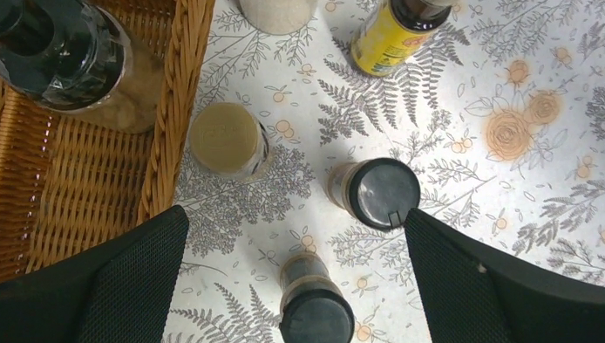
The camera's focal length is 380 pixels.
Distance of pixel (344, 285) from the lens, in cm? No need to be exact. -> 31 centimeters.
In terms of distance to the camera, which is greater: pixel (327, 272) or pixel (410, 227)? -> Pixel (327, 272).
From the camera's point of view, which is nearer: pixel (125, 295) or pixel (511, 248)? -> Pixel (125, 295).
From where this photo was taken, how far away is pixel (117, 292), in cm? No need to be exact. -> 9 centimeters.
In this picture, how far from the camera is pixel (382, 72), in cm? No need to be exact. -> 29 centimeters.
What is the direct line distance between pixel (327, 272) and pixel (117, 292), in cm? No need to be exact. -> 21 centimeters.
